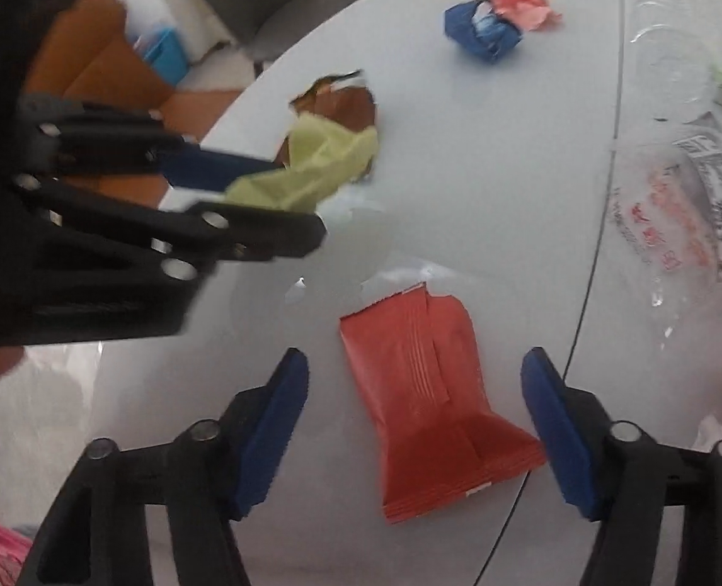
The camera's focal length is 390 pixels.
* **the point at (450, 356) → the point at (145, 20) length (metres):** 2.42
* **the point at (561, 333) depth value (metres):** 0.14
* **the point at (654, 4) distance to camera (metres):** 0.20
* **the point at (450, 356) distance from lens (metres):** 0.12
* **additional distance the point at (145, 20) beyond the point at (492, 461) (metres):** 1.42
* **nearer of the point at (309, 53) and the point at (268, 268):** point at (268, 268)
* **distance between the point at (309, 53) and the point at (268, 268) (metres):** 0.18
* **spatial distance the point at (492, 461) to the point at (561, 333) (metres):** 0.06
